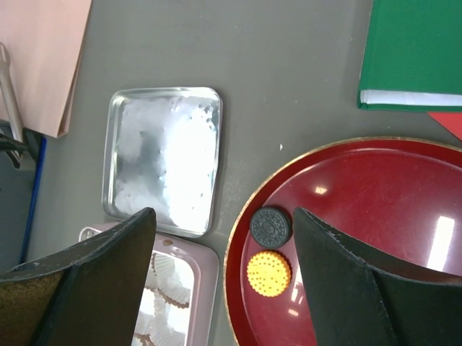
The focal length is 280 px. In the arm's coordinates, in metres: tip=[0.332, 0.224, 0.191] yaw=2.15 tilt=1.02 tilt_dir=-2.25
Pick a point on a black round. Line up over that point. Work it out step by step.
Black round: at (270, 225)
Spot straight below the gripper: (295, 205)
Error right in the image: about -0.025 m
Error up in the image: about -0.021 m
Image right, in the arm's axes = (cos(yaw), sin(yaw)) = (cos(2.15), sin(2.15)) = (-0.547, 0.837)
Image up, in the arm's axes = (-sin(yaw), cos(yaw)) = (-0.837, -0.547)
Move = error right * image right + error up * image up = -0.025 * (-0.547, 0.837) + (-0.021) * (-0.837, -0.547) = (0.031, -0.009) m
New position = tip + move = (0.332, 0.224) + (0.031, -0.009) = (0.363, 0.215) m
Length of the move = sqrt(0.031^2 + (-0.009)^2) = 0.032 m
Lined up already (within 0.02 m)? 0.032 >= 0.02, so no
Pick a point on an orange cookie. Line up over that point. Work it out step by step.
Orange cookie: at (268, 270)
Spot straight below the gripper: (295, 205)
Error right in the image: about -0.027 m
Error up in the image: about -0.069 m
Image right, in the arm's axes = (cos(yaw), sin(yaw)) = (cos(2.15), sin(2.15)) = (-0.547, 0.837)
Image up, in the arm's axes = (-sin(yaw), cos(yaw)) = (-0.837, -0.547)
Move = error right * image right + error up * image up = -0.027 * (-0.547, 0.837) + (-0.069) * (-0.837, -0.547) = (0.073, 0.015) m
New position = tip + move = (0.332, 0.224) + (0.073, 0.015) = (0.405, 0.239) m
Length of the move = sqrt(0.073^2 + 0.015^2) = 0.075 m
Lined up already (within 0.02 m)? 0.075 >= 0.02, so no
